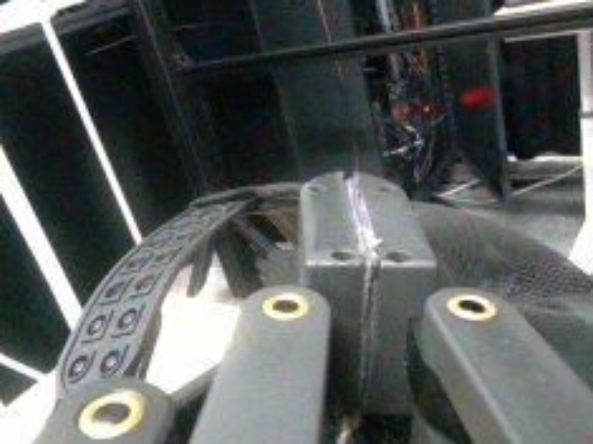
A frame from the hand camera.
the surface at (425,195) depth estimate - 6.7 feet.
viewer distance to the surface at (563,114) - 6.5 feet.
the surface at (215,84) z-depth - 5.0 feet.
